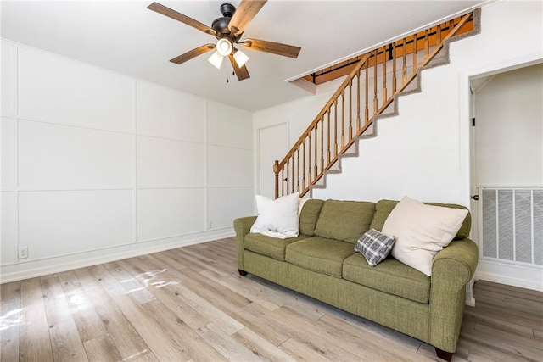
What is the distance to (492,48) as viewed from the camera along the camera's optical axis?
6.92 feet

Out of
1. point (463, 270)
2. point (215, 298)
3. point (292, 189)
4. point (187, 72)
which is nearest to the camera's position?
point (463, 270)

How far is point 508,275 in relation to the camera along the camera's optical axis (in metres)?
2.49

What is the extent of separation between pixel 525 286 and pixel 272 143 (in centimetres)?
412

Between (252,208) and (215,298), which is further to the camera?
(252,208)

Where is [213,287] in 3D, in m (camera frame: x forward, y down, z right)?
(2.43, 1.07, -0.58)

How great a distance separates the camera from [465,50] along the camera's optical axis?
7.32 ft

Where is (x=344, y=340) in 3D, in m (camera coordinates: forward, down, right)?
(1.63, 1.07, 0.49)

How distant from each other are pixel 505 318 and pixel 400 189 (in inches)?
50.4

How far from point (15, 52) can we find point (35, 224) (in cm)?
192

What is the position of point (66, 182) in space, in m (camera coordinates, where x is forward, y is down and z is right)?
(3.00, 0.02, -2.53)

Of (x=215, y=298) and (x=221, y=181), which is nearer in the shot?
(x=215, y=298)

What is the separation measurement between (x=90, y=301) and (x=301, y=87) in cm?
390

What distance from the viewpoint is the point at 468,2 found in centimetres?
212

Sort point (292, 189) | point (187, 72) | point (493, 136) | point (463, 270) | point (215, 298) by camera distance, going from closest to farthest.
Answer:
1. point (463, 270)
2. point (215, 298)
3. point (493, 136)
4. point (187, 72)
5. point (292, 189)

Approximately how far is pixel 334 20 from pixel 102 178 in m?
3.40

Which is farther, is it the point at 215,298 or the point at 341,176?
the point at 341,176

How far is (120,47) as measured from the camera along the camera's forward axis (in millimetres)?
2762

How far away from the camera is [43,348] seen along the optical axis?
5.17 ft

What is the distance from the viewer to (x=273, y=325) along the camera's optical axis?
1798 millimetres

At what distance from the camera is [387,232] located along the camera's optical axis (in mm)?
1896

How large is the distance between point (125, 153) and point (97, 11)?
1814mm

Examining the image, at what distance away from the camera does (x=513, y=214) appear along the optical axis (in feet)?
8.16
